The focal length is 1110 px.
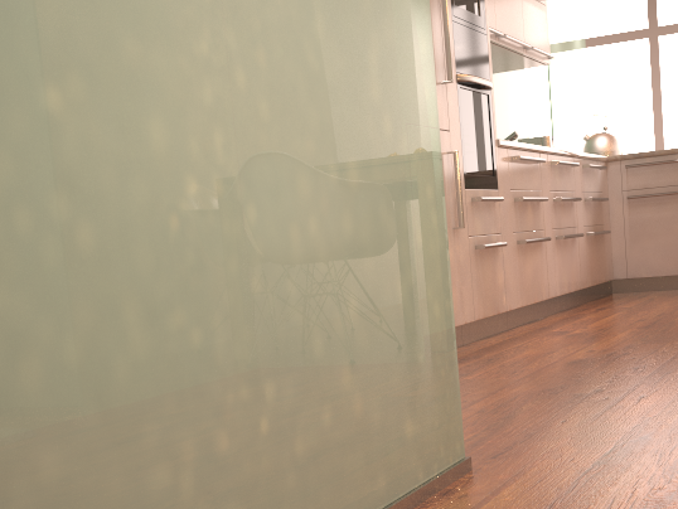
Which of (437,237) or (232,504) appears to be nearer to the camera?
(232,504)

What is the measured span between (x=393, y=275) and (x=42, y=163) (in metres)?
0.88

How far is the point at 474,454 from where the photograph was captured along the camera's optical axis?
2.33 m

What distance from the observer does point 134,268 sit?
4.10 ft

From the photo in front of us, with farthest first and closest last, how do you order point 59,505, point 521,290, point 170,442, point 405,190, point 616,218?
1. point 616,218
2. point 521,290
3. point 405,190
4. point 170,442
5. point 59,505

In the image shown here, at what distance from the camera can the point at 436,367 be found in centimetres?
206

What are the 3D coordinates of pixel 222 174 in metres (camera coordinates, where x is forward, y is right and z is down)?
(1.44, -0.15, -0.10)

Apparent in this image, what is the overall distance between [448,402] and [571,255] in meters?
4.48

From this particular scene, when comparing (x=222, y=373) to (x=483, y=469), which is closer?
(x=222, y=373)

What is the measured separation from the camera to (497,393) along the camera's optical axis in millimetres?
3202

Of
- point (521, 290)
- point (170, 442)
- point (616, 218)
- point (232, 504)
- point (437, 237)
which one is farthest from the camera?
point (616, 218)

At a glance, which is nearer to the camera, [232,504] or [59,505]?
[59,505]

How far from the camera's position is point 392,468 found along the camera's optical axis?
72.6 inches

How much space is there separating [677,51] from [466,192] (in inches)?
318

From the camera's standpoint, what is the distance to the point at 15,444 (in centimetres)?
105

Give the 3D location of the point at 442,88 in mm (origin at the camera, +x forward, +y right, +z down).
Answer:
(4687, 428, -674)

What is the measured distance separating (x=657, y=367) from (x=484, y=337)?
1566 millimetres

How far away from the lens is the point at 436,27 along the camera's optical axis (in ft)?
15.3

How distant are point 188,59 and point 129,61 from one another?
0.41 feet

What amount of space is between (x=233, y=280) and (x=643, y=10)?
38.2 ft

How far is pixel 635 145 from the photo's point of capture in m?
12.3

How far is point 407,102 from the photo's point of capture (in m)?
2.02

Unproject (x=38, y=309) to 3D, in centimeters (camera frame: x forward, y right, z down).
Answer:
(110, -30, 5)
